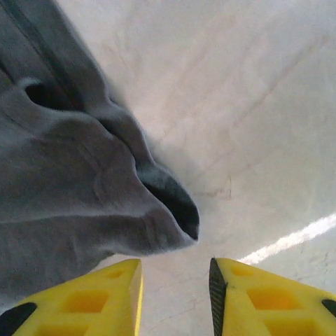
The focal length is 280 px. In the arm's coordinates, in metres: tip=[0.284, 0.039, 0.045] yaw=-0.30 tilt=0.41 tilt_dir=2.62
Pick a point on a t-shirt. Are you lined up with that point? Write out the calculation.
T-shirt: at (35, 175)
Spot straight below the gripper: (207, 219)
Offset right in the picture ≈ -0.094 m
Offset up in the picture ≈ 0.012 m
Picture right, in the arm's axes = (cos(yaw), sin(yaw)) = (cos(-0.30), sin(-0.30)) = (0.955, -0.296)
Picture up, in the arm's axes = (-sin(yaw), cos(yaw)) = (0.296, 0.955)
Move = offset right · picture right + offset up · picture up = -0.094 · (0.955, -0.296) + 0.012 · (0.296, 0.955) = (-0.086, 0.039) m
Goal = tip + move = (0.284, 0.039) + (-0.086, 0.039) = (0.198, 0.078) m
Length of the move = √((-0.086)² + 0.039²) = 0.094 m
Lined up (within 0.02 m)? 0.094 ≥ 0.02, so no
